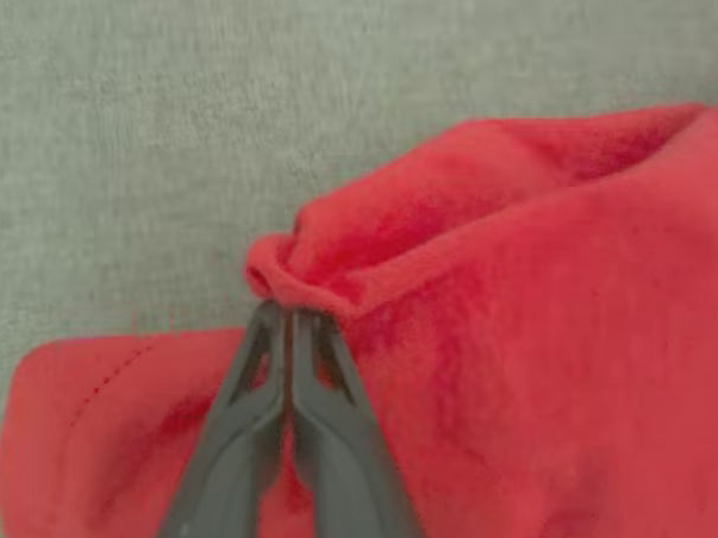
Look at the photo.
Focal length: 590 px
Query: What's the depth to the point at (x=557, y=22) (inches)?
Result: ~6.5 inches
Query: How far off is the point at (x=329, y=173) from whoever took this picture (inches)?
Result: ~5.8 inches
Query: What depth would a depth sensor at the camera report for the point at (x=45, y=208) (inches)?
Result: ~5.4 inches
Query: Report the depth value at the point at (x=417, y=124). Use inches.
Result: ~6.0 inches
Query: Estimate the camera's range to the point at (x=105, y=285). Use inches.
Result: ~5.3 inches
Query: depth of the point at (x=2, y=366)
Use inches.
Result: ~5.1 inches
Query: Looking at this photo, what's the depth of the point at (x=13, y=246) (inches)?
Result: ~5.3 inches
